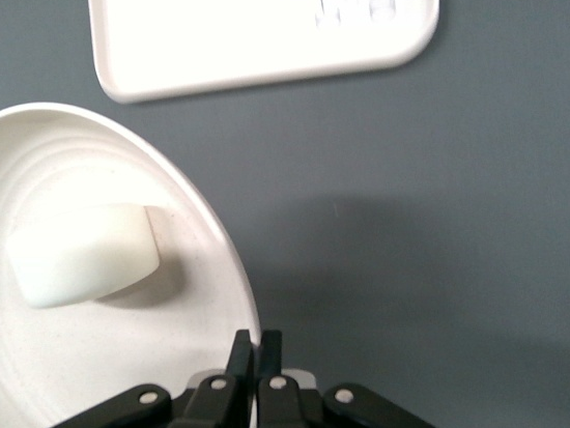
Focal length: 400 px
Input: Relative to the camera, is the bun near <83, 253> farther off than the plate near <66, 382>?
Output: No.
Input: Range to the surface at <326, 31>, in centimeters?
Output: It's roughly 30.6 centimeters from the lens.
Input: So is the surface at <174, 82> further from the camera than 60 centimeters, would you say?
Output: No.
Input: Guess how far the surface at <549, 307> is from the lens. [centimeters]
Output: The depth is 28.1 centimeters.
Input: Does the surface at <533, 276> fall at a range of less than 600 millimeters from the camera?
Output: Yes.
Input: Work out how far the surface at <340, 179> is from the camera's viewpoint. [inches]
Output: Somewhere near 12.6 inches.
